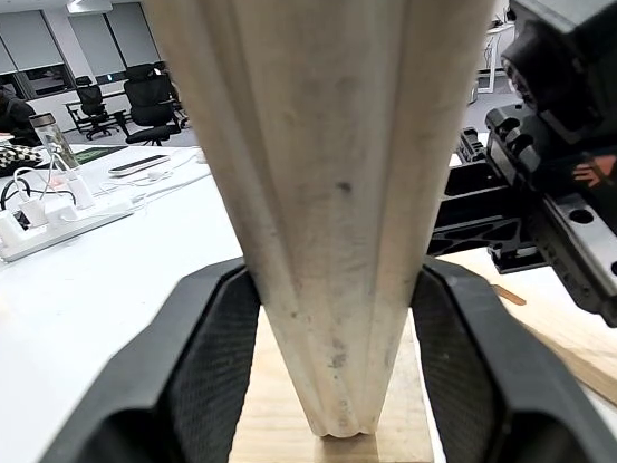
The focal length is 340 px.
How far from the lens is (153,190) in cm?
72.1

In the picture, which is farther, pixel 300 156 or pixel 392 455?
pixel 392 455

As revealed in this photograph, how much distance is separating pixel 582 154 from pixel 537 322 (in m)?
0.180

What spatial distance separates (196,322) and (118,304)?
0.379 m

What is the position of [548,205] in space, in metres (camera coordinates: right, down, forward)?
(0.085, -0.009, 0.116)

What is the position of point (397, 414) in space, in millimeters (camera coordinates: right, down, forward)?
(40, 81, 146)

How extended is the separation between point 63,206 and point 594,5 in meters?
0.733

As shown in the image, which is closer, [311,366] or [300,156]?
[300,156]

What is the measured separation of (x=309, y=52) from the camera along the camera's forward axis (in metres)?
0.044

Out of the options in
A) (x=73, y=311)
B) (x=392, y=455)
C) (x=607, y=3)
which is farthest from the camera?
(x=73, y=311)

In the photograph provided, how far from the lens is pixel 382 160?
56mm

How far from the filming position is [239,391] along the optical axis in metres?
0.079

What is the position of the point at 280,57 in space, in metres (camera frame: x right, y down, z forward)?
(-0.003, -0.022, 0.045)

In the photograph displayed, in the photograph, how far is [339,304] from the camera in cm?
7.9

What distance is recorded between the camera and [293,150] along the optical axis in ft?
0.177

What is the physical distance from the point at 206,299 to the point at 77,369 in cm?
32.2

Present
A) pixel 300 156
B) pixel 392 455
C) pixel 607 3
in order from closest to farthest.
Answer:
pixel 300 156 < pixel 607 3 < pixel 392 455

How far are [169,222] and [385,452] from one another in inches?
19.92

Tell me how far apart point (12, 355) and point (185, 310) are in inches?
15.93

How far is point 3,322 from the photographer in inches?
15.89

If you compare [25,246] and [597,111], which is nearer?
[597,111]

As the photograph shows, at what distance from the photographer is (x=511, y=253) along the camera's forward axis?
0.150 m

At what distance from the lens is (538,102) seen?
10.8cm
